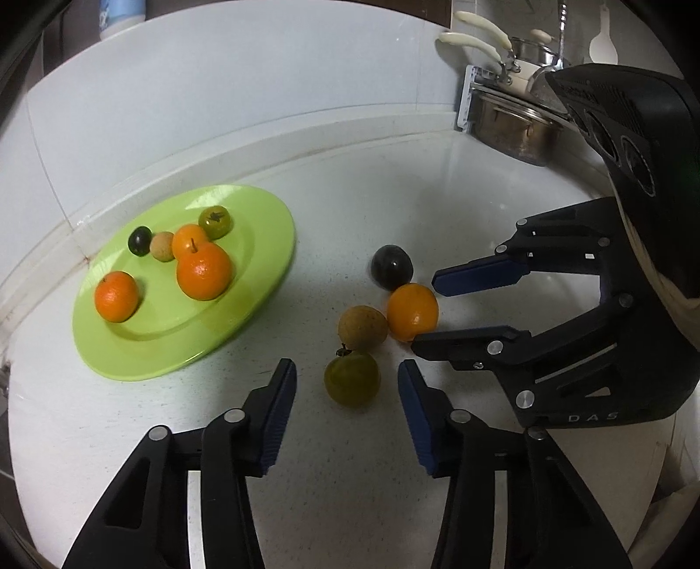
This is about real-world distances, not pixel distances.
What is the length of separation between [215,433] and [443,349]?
102mm

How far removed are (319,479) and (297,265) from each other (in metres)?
0.146

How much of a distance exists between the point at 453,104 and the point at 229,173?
1.624ft

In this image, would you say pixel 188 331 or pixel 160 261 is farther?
pixel 160 261

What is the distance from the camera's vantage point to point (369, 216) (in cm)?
24.0

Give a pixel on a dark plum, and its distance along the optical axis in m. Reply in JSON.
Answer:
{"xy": [393, 267], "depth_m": 0.168}

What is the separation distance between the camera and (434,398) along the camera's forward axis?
8.4 cm

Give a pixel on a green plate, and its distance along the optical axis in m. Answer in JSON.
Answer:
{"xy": [263, 280], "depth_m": 0.164}

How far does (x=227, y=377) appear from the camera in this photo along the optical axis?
14.0 cm

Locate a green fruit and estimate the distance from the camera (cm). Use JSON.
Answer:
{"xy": [352, 380], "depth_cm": 11.9}

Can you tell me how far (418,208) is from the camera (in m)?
0.252

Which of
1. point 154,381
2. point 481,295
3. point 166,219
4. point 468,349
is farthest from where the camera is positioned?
point 166,219

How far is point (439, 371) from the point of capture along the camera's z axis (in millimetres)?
144

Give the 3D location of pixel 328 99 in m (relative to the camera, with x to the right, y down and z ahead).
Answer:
(-0.026, -0.281, 0.308)

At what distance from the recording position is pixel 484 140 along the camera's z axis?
439 mm

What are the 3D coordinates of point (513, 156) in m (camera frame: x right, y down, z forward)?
(0.333, -0.280, 0.405)

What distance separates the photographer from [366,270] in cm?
19.5

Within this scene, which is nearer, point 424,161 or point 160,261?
point 160,261

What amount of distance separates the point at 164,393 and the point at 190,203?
0.651 ft

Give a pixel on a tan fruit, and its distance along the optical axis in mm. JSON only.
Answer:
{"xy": [362, 328], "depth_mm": 140}

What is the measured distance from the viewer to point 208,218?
19.4 cm

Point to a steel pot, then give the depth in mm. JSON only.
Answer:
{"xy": [512, 127], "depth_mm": 363}
